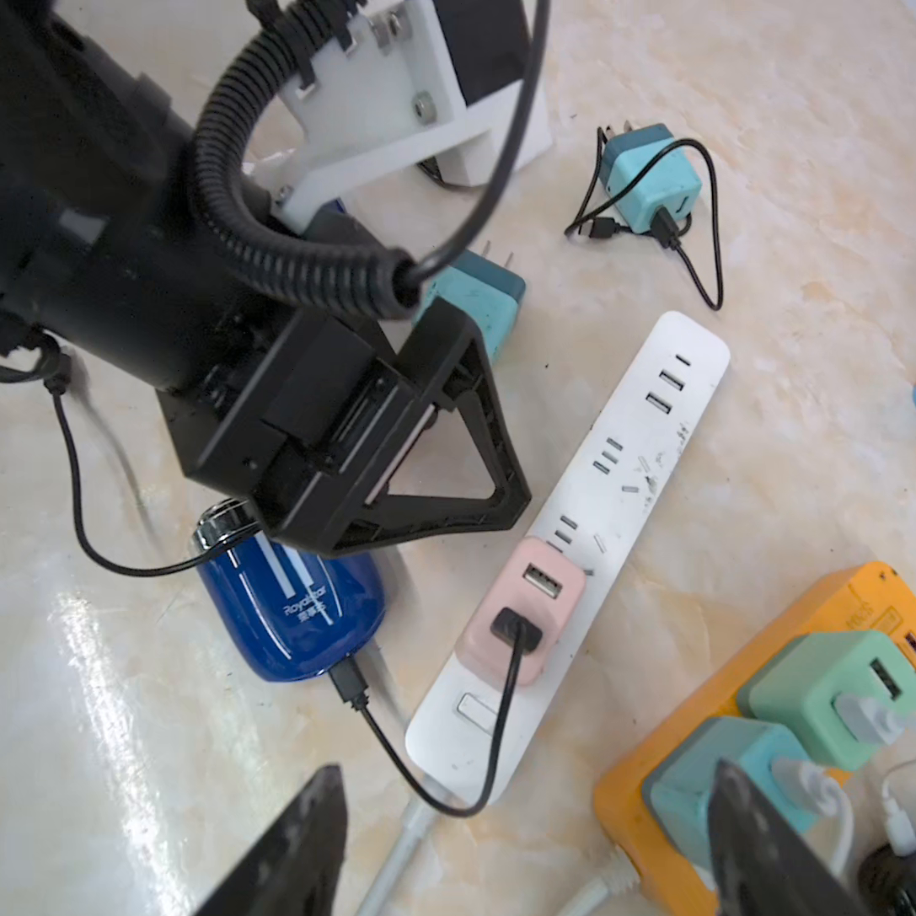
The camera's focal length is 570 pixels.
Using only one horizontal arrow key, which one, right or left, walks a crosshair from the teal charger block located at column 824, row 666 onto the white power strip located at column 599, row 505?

Left.

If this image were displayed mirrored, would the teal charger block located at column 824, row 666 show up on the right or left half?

Left.

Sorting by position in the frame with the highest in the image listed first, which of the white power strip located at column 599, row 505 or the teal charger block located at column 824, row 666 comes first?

The white power strip.

